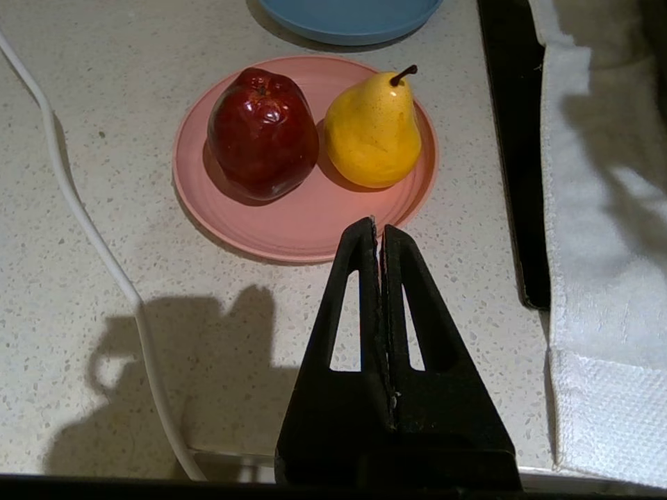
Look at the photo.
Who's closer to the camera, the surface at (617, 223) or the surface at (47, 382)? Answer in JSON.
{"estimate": "surface at (47, 382)"}

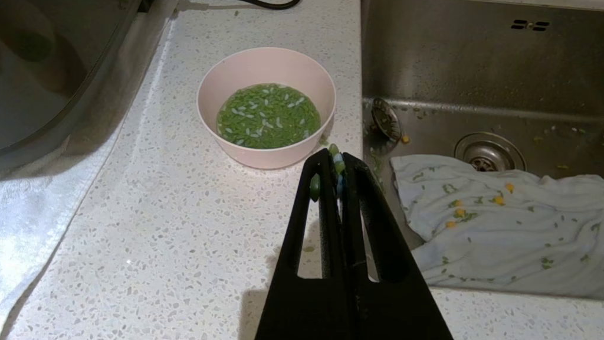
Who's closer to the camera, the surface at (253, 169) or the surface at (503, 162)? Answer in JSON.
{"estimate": "surface at (253, 169)"}

